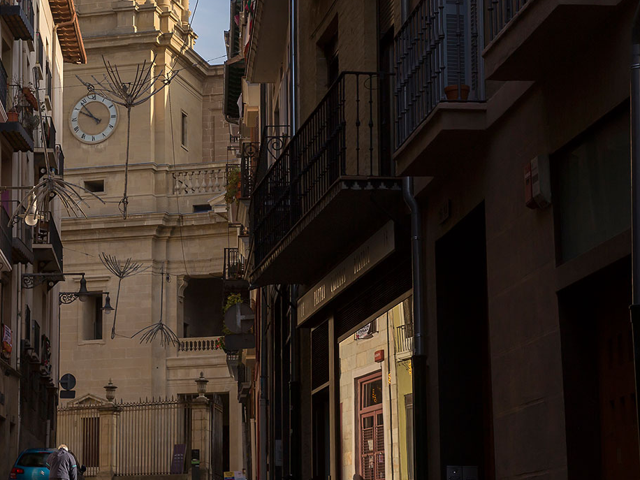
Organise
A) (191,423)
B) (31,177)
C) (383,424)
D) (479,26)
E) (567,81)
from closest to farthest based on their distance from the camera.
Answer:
(567,81) < (479,26) < (383,424) < (31,177) < (191,423)

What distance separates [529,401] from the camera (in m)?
11.2

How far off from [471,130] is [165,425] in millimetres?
51180

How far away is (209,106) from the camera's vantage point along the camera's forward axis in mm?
71828

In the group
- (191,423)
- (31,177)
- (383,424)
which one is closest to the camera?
(383,424)

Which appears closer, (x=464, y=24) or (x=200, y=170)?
(x=464, y=24)

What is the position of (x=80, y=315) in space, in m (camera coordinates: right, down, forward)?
(-9.82, 3.10, 67.70)

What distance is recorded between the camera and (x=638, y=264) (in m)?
8.84

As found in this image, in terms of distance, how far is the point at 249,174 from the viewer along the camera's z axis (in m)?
32.3

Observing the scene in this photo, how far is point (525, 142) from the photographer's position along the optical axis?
11323 mm

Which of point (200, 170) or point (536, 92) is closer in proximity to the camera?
point (536, 92)

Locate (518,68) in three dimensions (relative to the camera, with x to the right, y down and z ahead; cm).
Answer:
(124, -108, 1041)

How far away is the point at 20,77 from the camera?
154ft

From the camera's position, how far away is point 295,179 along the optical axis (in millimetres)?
17893

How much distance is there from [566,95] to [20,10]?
35024 millimetres

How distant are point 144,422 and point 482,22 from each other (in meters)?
51.8

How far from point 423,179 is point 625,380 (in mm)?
4691

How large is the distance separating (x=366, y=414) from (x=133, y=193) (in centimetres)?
5259

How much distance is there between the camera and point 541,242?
36.1 feet

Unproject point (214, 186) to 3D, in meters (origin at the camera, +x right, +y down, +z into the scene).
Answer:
(-4.36, -2.18, 68.16)

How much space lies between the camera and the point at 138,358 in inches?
2605

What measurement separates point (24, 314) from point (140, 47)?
2034cm
